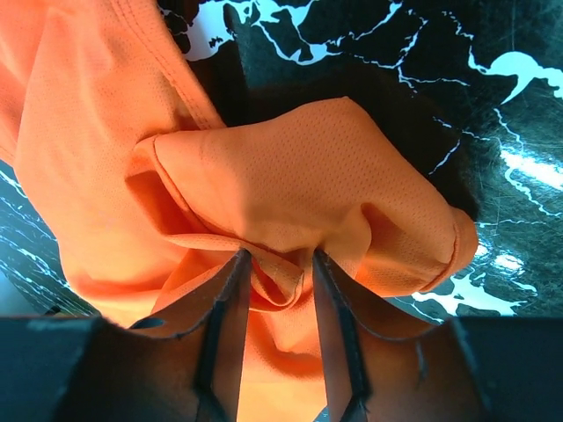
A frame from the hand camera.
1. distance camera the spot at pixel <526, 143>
around 3.9 in
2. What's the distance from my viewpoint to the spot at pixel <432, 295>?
around 6.2 in
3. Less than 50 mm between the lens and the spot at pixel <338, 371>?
no
